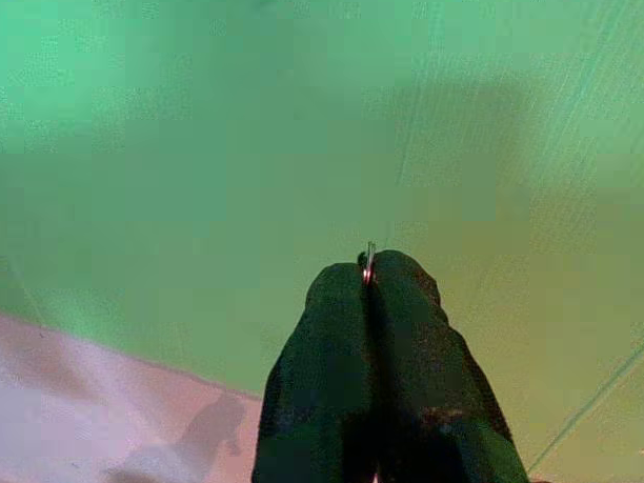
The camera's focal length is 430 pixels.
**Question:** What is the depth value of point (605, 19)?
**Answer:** ~12.8 centimeters

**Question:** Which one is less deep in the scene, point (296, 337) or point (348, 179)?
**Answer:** point (296, 337)

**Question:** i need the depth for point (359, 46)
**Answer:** ~15.1 centimeters

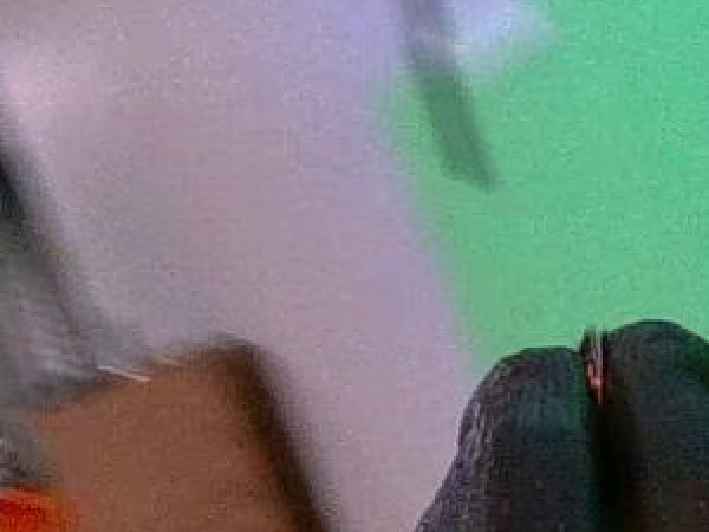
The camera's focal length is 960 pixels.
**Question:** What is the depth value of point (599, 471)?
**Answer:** ~7.2 centimeters

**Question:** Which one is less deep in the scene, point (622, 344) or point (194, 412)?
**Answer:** point (622, 344)

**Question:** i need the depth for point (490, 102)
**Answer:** ~36.0 centimeters

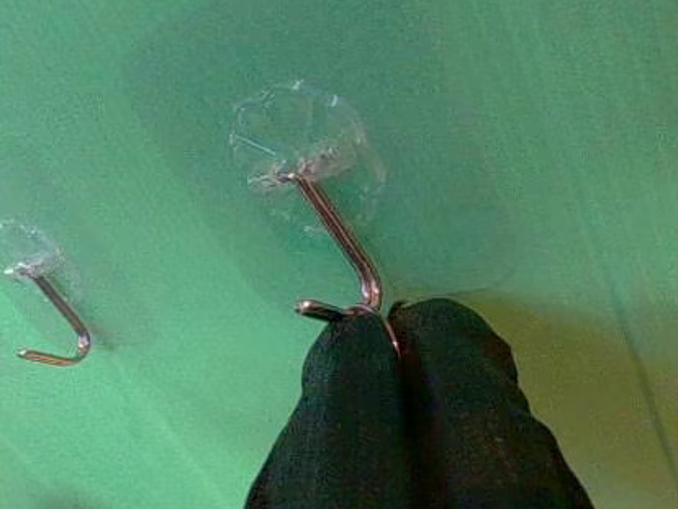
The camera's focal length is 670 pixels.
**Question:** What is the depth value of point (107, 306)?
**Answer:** ~15.2 centimeters

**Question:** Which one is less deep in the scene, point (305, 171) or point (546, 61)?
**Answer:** point (546, 61)

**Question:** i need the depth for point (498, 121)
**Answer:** ~8.1 centimeters

